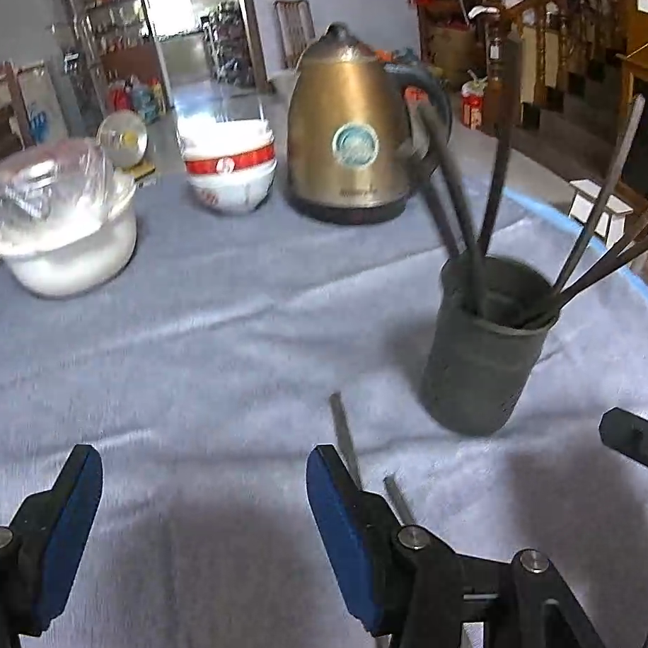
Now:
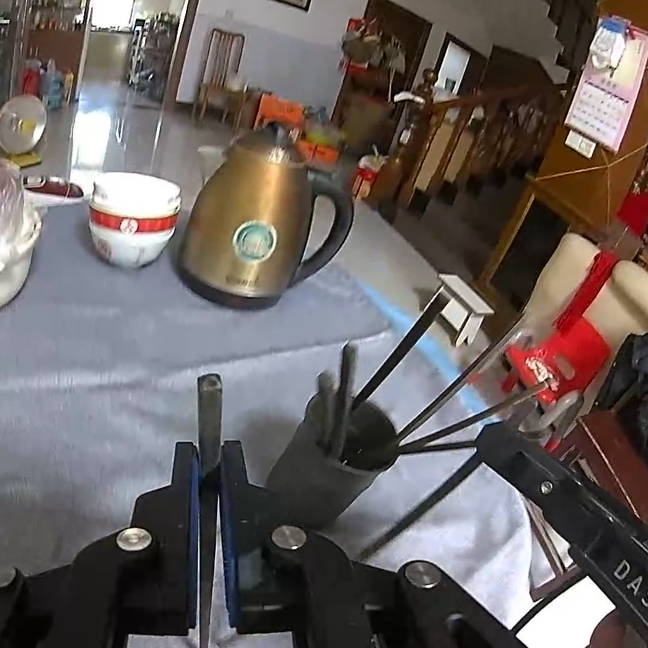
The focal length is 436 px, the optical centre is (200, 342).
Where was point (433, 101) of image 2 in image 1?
[506, 8]
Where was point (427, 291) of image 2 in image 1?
[564, 203]
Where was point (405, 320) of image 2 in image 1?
[539, 206]
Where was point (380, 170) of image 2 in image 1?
[484, 94]
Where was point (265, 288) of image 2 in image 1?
[383, 194]
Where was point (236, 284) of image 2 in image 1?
[352, 196]
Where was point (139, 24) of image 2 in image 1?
[205, 21]
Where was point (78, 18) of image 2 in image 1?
[143, 31]
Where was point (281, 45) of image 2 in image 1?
out of view
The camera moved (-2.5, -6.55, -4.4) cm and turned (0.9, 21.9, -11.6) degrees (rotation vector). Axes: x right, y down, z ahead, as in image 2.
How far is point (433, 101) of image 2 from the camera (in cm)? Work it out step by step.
Match in image 1: (506, 8)
Lens distortion: too large to triangulate
Estimated depth ≈ 244.1 cm
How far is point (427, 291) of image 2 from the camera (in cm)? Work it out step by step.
Match in image 1: (564, 203)
Lens distortion: too large to triangulate
Estimated depth ≈ 221.6 cm
